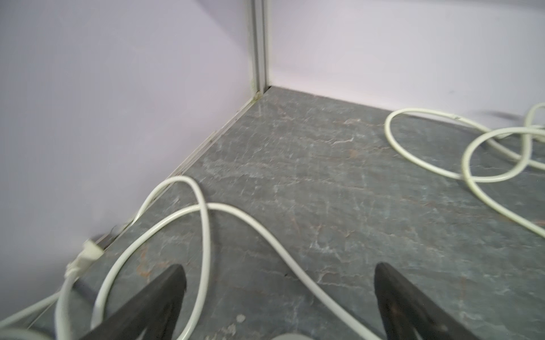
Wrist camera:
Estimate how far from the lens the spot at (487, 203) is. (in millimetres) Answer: 242mm
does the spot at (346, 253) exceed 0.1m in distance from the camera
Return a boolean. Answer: true
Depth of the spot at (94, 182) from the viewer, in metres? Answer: 0.236m
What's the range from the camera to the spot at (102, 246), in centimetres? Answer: 22.8cm
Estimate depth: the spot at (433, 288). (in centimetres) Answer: 18.4cm
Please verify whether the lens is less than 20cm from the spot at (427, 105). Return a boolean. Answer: false
